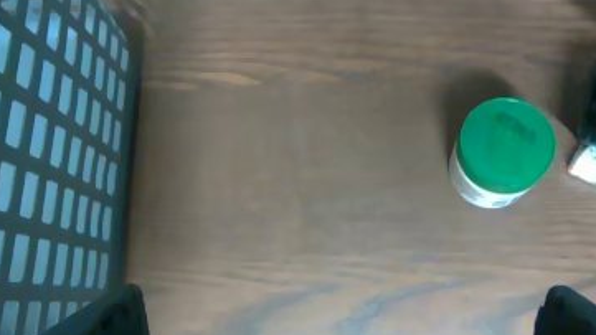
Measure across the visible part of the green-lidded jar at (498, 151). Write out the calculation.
True size ≈ 6.3 cm
Edges: (458, 132), (543, 174)
Apparent size = √((543 − 458)² + (174 − 132)²) = 95 px
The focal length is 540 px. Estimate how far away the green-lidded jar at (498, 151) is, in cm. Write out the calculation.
Distance = focal length × true size ÷ apparent size = 540 × 6.3 ÷ 95 = 35.8 cm
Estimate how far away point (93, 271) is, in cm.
39.1
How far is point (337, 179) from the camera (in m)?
0.462
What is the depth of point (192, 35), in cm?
51.9
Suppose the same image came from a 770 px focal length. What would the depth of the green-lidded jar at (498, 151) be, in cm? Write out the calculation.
Distance = focal length × true size ÷ apparent size = 770 × 6.3 ÷ 95 = 51.1 cm
